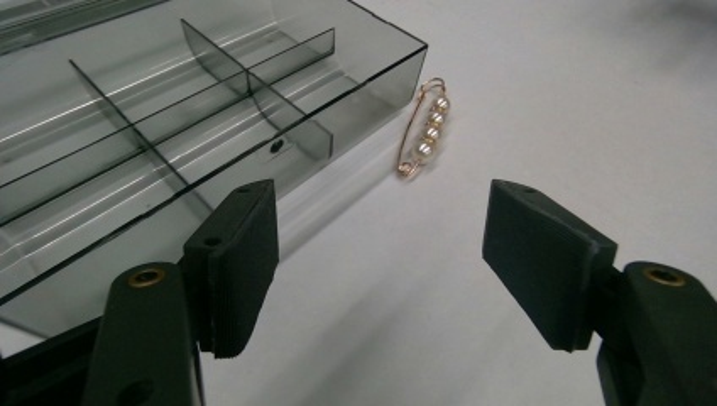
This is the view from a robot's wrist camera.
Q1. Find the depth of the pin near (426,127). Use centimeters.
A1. 19.0 cm.

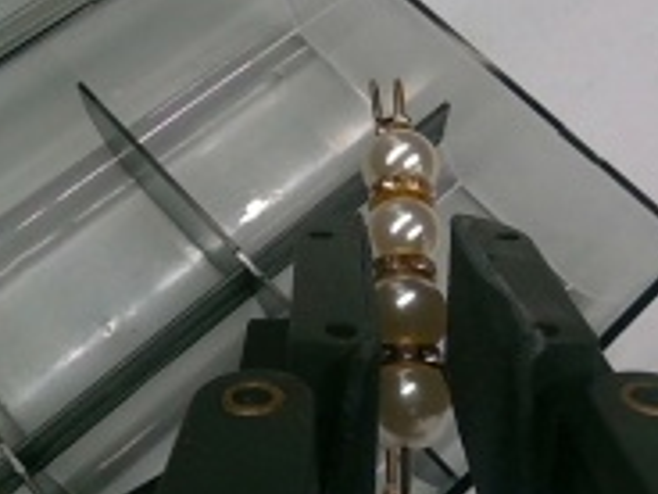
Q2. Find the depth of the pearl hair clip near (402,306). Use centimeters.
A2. 10.1 cm.

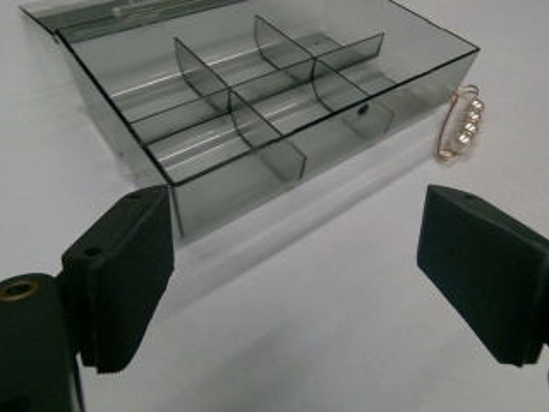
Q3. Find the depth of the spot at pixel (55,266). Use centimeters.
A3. 15.1 cm.

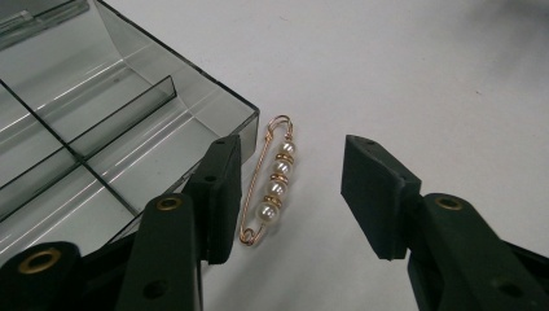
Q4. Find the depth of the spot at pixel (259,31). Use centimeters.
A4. 21.2 cm.

